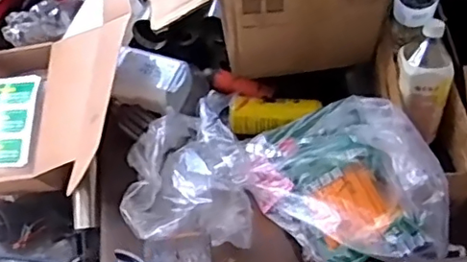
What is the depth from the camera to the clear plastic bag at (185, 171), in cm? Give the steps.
Edge pixels: (212, 93), (212, 245)
Real size across the view ≈ 24.4 cm
Apparent size = 245 − 93 = 152 px
Focal length ≈ 540 px
Distance from the camera = focal length × real size / apparent size = 540 × 24.4 / 152 = 86.7 cm
